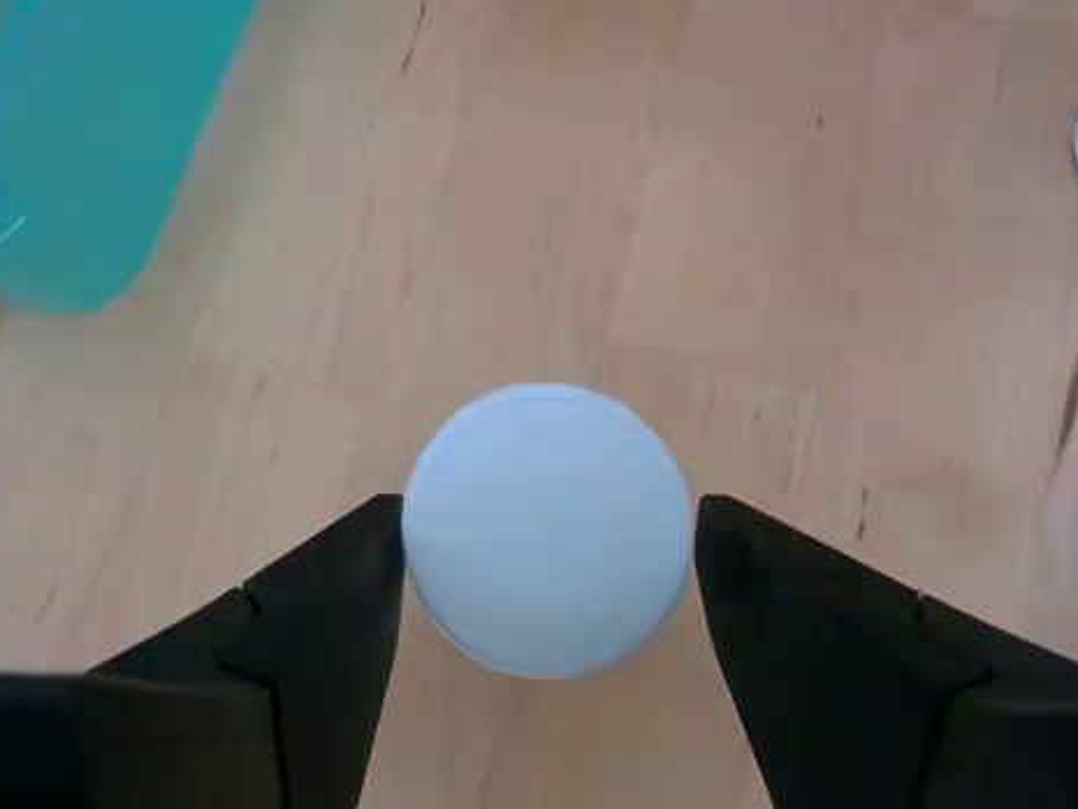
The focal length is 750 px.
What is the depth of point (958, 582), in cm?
15.7
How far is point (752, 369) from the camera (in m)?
0.171
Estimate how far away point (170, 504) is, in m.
0.169
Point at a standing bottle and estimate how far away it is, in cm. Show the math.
Pixel: (545, 525)
Opposite edges: (548, 383), (548, 678)
Span in pixels = 678 − 383 = 295 px
Actual span ≈ 3.8 cm
Depth = focal length × actual span ÷ span in pixels = 750 × 3.8 ÷ 295 = 9.7 cm
